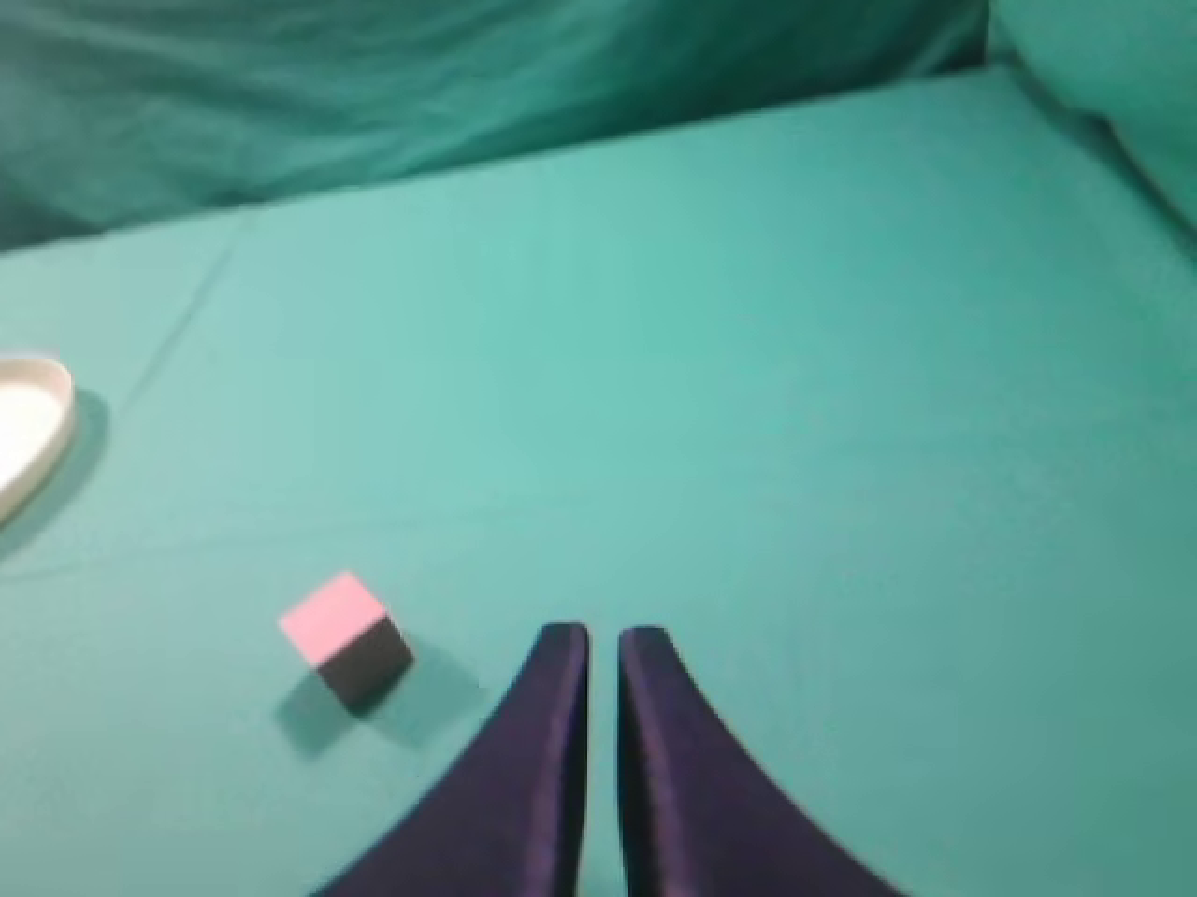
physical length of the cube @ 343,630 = 44 mm.
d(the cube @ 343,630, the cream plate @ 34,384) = 343 mm.
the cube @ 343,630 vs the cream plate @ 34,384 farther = The cream plate.
